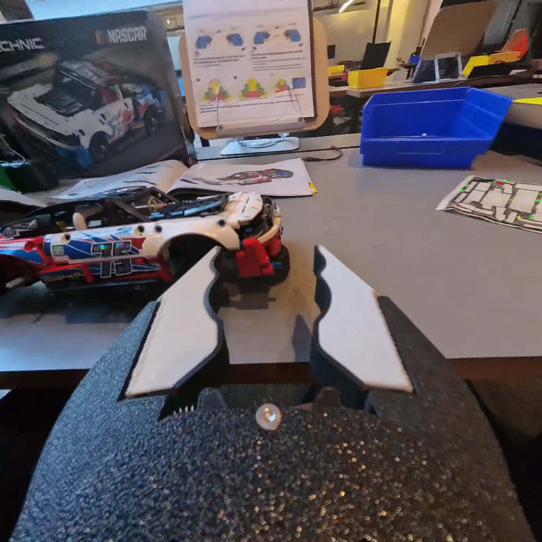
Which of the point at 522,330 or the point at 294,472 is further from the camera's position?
the point at 522,330

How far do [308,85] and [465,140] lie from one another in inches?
14.28

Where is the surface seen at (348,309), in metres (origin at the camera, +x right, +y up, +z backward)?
(0.030, -0.015, -0.087)

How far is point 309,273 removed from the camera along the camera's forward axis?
0.23 meters

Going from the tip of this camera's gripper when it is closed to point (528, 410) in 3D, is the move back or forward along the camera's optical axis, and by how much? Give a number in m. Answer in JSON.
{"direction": "forward", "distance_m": 0.504}

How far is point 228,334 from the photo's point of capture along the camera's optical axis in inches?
7.26

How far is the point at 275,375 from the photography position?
16.6 centimetres

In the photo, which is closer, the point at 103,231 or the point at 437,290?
the point at 103,231

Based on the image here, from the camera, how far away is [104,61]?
42.7cm

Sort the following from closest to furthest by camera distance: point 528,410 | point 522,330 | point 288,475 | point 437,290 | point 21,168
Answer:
point 288,475 < point 522,330 < point 437,290 < point 21,168 < point 528,410

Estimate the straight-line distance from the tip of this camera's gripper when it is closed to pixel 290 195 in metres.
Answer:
0.26

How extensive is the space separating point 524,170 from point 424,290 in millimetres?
392

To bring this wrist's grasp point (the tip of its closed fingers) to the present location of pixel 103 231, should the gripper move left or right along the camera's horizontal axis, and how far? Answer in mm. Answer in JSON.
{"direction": "left", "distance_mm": 129}

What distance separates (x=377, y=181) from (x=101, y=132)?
594mm

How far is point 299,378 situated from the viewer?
6.50 inches

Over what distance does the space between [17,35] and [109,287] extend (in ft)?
1.91

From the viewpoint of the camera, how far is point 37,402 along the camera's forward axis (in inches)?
10.60

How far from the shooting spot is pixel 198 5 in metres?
0.52

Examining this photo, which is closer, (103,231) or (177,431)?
(177,431)

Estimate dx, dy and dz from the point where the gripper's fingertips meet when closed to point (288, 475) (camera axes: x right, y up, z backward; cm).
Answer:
(0.4, -5.3, 11.0)

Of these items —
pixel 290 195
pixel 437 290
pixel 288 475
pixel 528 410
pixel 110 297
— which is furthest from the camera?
pixel 528 410

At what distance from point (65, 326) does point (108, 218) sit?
0.349ft

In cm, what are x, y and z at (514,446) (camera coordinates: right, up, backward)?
(55.9, -40.3, -52.2)

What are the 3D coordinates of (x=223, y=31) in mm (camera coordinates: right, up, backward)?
(-107, 547, -519)

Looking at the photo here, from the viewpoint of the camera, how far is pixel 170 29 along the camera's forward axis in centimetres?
358.8

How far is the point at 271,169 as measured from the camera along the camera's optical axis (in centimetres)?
49.8

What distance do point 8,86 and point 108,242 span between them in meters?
0.60
